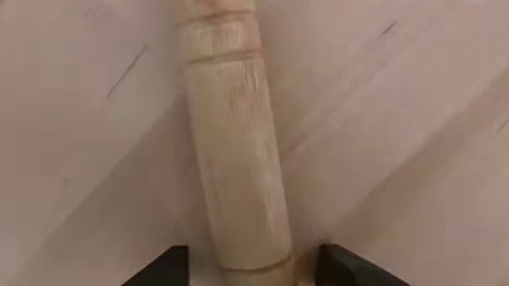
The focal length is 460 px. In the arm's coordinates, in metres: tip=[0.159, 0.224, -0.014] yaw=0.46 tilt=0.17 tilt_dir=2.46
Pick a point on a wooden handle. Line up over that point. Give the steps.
Wooden handle: pixel (229, 111)
Where the gripper would land: (258, 263)
Gap right in the image ≈ -0.006 m
Gap up in the image ≈ 0.037 m
Image right, in the arm's axes = (cos(yaw), sin(yaw)) = (cos(0.46), sin(0.46)) = (0.896, 0.444)
Image up, in the arm's axes = (-sin(yaw), cos(yaw)) = (-0.444, 0.896)
Move = gap right * image right + gap up * image up = -0.006 * (0.896, 0.444) + 0.037 * (-0.444, 0.896) = (-0.022, 0.030) m
Goal = tip + move = (0.159, 0.224) + (-0.022, 0.030) = (0.137, 0.254) m
Length of the move = sqrt((-0.022)^2 + 0.030^2) = 0.037 m
Lined up before the move (within 0.02 m)? 0.037 >= 0.02, so no
